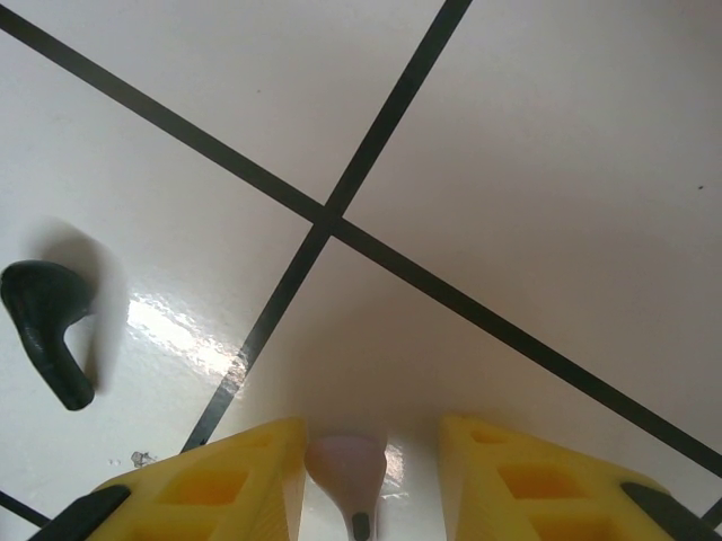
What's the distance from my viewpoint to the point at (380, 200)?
approx. 8.4 cm
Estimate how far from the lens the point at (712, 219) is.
approx. 8.0 cm
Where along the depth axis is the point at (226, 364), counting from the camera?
approx. 9.4 cm
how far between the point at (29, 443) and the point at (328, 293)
approx. 8.1 cm
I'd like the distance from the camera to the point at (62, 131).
approx. 8.6 cm
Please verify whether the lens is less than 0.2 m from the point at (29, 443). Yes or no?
yes
